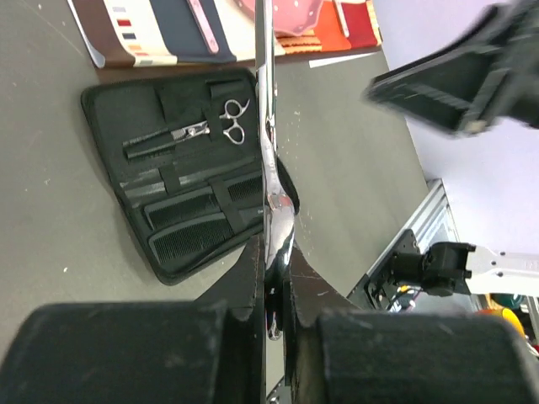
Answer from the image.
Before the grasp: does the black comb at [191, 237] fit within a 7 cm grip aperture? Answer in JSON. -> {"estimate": true}
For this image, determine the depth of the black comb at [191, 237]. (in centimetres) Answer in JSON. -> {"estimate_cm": 36.6}
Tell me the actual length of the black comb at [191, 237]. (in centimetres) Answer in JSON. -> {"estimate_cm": 9.2}
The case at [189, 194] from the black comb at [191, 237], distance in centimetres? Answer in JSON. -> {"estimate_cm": 5.0}
